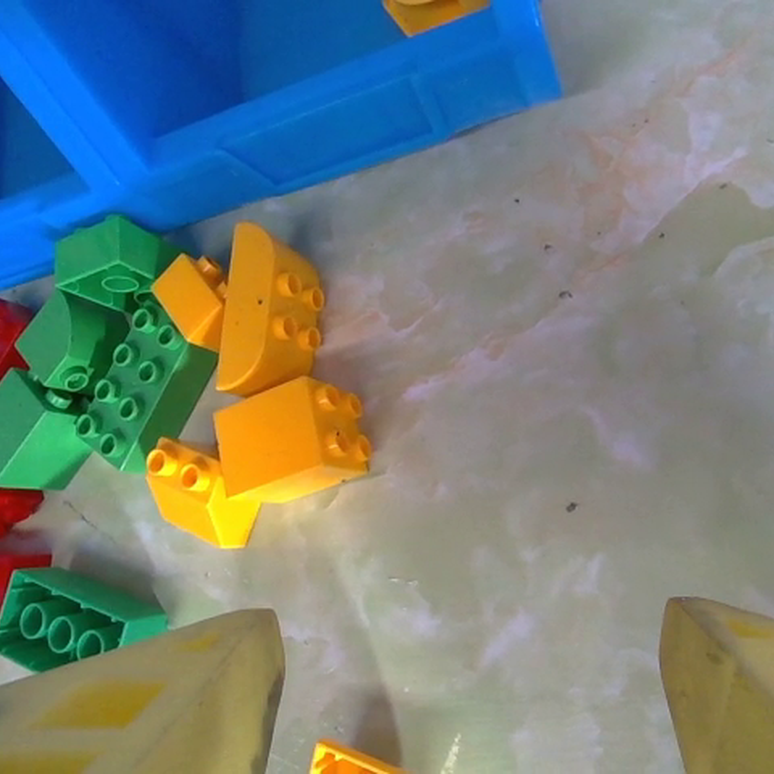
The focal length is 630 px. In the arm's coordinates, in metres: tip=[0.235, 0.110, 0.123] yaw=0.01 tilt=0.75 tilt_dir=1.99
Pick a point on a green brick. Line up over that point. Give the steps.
Green brick: pixel (23, 442)
Where the gripper would land: (596, 583)
Gap right in the picture ≈ -0.214 m
Gap up in the picture ≈ 0.054 m
Picture right, in the arm's axes = (cos(yaw), sin(yaw)) = (cos(0.01), sin(0.01)) = (1.000, 0.010)
Picture up, in the arm's axes = (-sin(yaw), cos(yaw)) = (-0.010, 1.000)
Move = gap right × picture right + gap up × picture up = -0.214 × (1.000, 0.010) + 0.054 × (-0.010, 1.000) = (-0.215, 0.052) m
New position = tip + move = (0.235, 0.110) + (-0.215, 0.052) = (0.020, 0.162) m
Distance to move = √((-0.215)² + 0.052²) = 0.221 m
Lined up before moving (within 0.02 m)? 0.221 ≥ 0.02, so no
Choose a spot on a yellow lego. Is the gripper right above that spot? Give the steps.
Yellow lego: pixel (291, 442)
Where the gripper would land: (596, 583)
Gap right in the picture ≈ -0.090 m
Gap up in the picture ≈ 0.046 m
Picture right, in the arm's axes = (cos(yaw), sin(yaw)) = (cos(0.01), sin(0.01)) = (1.000, 0.010)
Picture up, in the arm's axes = (-sin(yaw), cos(yaw)) = (-0.010, 1.000)
Move = gap right × picture right + gap up × picture up = -0.090 × (1.000, 0.010) + 0.046 × (-0.010, 1.000) = (-0.090, 0.045) m
New position = tip + move = (0.235, 0.110) + (-0.090, 0.045) = (0.145, 0.155) m
Distance to move = √((-0.090)² + 0.045²) = 0.101 m
Lined up (within 0.02 m)? 0.101 ≥ 0.02, so no
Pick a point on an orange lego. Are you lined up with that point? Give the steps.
Orange lego: pixel (184, 474)
Where the gripper would land: (596, 583)
Gap right in the picture ≈ -0.131 m
Gap up in the picture ≈ 0.037 m
Picture right, in the arm's axes = (cos(yaw), sin(yaw)) = (cos(0.01), sin(0.01)) = (1.000, 0.010)
Picture up, in the arm's axes = (-sin(yaw), cos(yaw)) = (-0.010, 1.000)
Move = gap right × picture right + gap up × picture up = -0.131 × (1.000, 0.010) + 0.037 × (-0.010, 1.000) = (-0.131, 0.036) m
New position = tip + move = (0.235, 0.110) + (-0.131, 0.036) = (0.104, 0.146) m
Distance to move = √((-0.131)² + 0.036²) = 0.136 m
Lined up (within 0.02 m)? 0.136 ≥ 0.02, so no
